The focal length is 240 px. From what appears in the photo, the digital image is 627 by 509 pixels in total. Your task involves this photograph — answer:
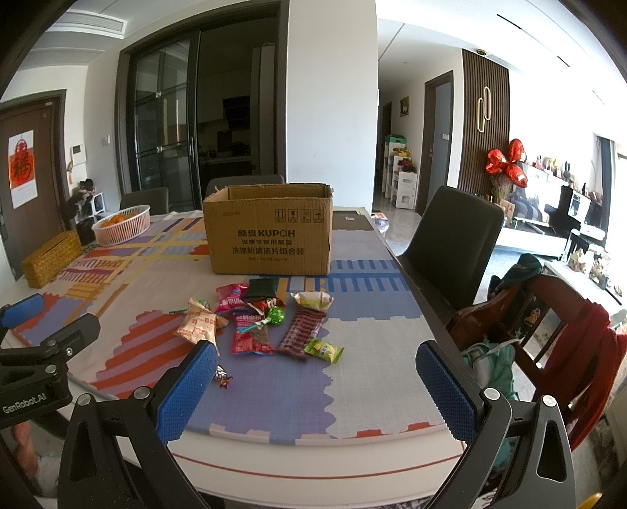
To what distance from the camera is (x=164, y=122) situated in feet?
4.58

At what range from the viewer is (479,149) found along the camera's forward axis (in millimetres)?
1920

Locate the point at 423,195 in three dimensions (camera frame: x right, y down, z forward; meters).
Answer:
(1.662, -1.152, 3.390)

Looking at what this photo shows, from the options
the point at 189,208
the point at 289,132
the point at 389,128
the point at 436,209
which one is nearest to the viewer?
the point at 436,209

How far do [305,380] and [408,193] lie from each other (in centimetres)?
376.0

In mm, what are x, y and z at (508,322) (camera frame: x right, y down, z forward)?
(462, 128, 438)

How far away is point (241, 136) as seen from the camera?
2934mm

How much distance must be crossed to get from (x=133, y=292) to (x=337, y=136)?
1.45 m

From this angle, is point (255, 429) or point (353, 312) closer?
point (255, 429)

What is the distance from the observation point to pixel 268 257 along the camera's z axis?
43.3 centimetres

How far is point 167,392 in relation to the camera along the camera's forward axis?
2.43 inches

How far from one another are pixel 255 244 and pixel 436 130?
3752 millimetres

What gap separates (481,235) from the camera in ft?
2.03

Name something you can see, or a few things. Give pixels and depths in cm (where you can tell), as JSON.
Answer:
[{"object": "striped dark-red bar", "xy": [302, 332], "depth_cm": 31.8}, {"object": "open cardboard box", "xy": [270, 230], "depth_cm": 40.7}, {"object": "green lollipop", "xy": [275, 315], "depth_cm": 32.7}, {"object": "woven tissue box", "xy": [51, 258]}, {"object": "tan foil bag", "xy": [197, 322], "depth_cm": 28.2}, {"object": "small green candy", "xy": [323, 349], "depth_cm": 28.5}]

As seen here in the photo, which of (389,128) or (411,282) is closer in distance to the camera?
(411,282)

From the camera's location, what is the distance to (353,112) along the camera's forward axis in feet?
4.30

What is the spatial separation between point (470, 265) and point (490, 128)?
233.8 centimetres

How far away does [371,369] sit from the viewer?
274mm
